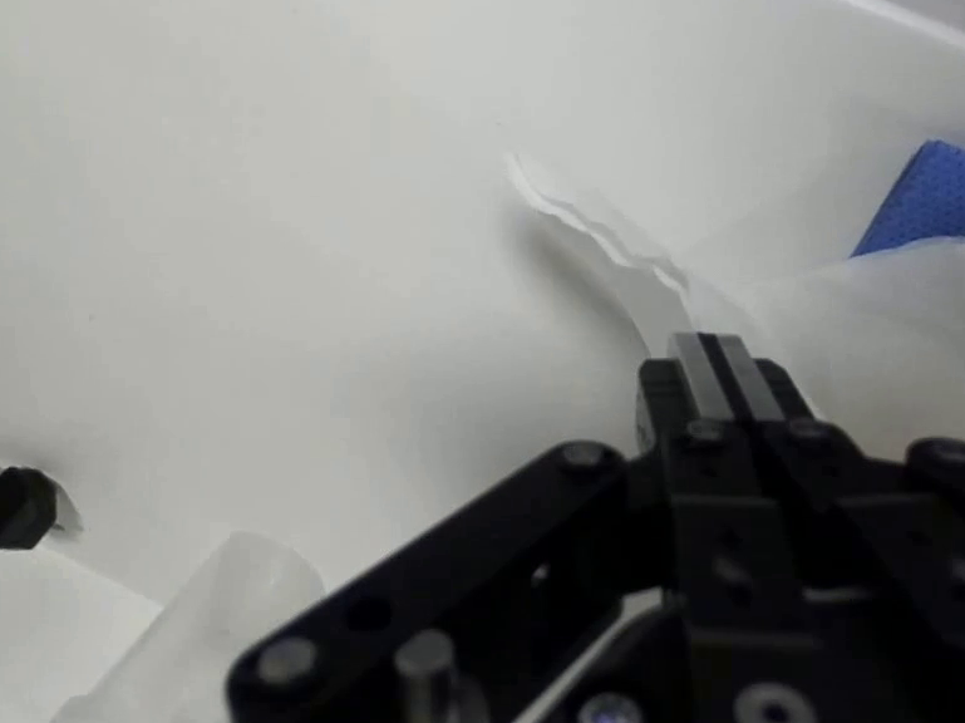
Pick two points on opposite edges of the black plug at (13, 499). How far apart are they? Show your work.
Actual size ≈ 5.0 cm
Opposite edges: (11, 549), (15, 468)
Size in the image = √((15 - 11)² + (549 - 468)²) = 81 px
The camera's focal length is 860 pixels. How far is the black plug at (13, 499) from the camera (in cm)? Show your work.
Depth = focal length × actual size / size in the image = 860 × 5.0 / 81 = 53.1 cm
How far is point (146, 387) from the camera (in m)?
0.47
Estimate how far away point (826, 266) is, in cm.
28.9
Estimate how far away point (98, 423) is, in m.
0.51
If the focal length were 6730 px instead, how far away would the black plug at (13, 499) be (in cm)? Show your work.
Depth = focal length × actual size / size in the image = 6730 × 5.0 / 81 = 415.4 cm
